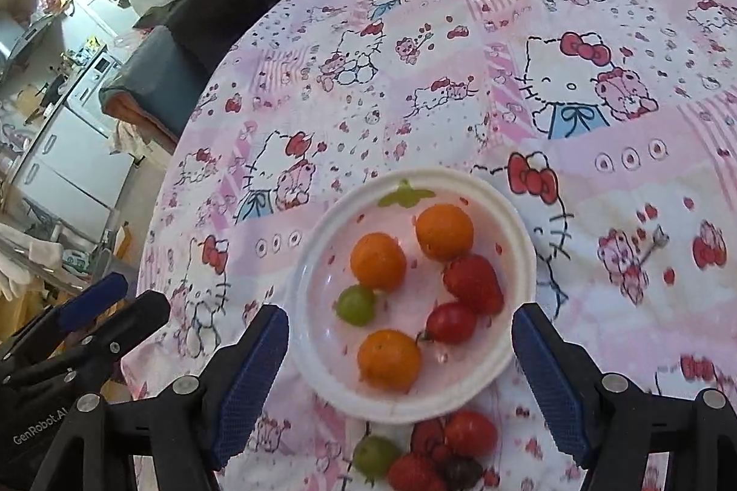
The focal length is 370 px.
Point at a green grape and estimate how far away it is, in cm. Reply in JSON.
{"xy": [355, 303], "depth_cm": 27.4}
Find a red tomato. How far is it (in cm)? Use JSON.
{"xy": [470, 434], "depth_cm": 19.0}
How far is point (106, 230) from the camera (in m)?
1.968
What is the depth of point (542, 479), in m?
0.167
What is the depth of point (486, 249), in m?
0.270
